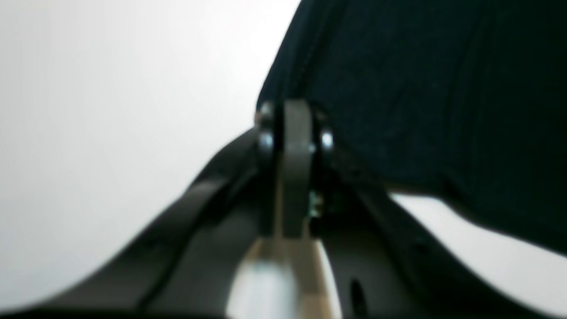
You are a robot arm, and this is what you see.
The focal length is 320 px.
### What's the camera depth reading for the surface at <201, 235> in mm? Format: JSON
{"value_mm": 68}

### What's the camera depth reading for the surface at <14, 56> in mm? Format: JSON
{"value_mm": 140}

### What's the camera depth reading for the surface at <198, 260> in mm? Format: JSON
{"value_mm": 68}

### What's the camera depth reading for the surface at <346, 180> in mm? Format: JSON
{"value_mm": 86}

### What's the camera depth reading for the surface at <92, 168> in mm? Format: JSON
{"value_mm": 136}

### What's the camera depth reading for the surface at <382, 256> in mm? Format: JSON
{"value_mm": 67}

### Could you work out the distance between the surface at <201, 235> and the surface at <346, 180> in mm? Format: JSON
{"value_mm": 40}

